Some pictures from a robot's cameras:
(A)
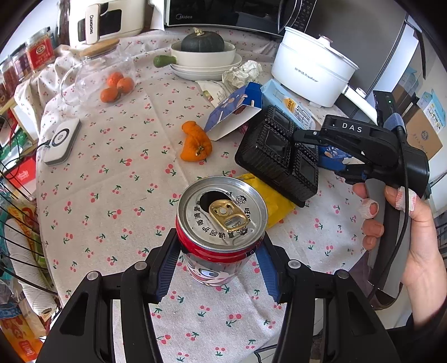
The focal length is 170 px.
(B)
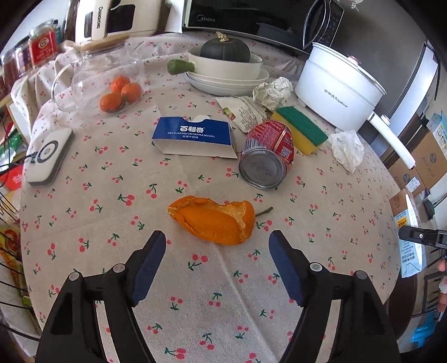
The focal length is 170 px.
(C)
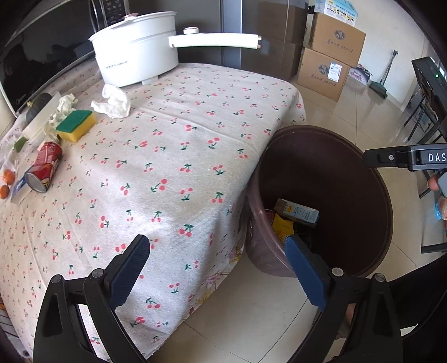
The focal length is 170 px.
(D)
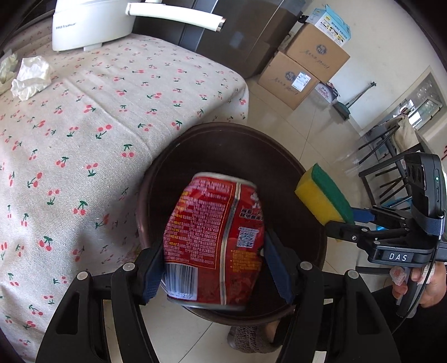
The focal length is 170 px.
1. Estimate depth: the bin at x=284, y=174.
27.5 cm
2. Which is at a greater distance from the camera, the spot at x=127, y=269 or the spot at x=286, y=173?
The spot at x=286, y=173
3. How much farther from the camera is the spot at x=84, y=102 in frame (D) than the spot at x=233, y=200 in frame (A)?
2.8 cm
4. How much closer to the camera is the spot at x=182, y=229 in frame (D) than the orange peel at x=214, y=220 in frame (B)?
4.5 cm
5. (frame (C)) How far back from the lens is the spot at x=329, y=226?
36.2 cm
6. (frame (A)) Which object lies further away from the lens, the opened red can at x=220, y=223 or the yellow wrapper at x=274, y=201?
The yellow wrapper
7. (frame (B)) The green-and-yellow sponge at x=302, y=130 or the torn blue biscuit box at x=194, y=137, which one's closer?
The torn blue biscuit box
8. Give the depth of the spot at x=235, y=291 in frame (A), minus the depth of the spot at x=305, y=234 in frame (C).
-24.6 cm
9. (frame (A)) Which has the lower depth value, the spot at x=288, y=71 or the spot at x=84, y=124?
The spot at x=84, y=124
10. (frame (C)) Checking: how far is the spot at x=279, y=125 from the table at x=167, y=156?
16.3 cm
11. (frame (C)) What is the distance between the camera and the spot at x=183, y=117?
22.6 cm
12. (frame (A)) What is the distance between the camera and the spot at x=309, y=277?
6.4 cm
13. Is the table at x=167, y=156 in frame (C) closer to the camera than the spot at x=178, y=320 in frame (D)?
Yes
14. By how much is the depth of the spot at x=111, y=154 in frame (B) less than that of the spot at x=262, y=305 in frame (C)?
17.8 cm
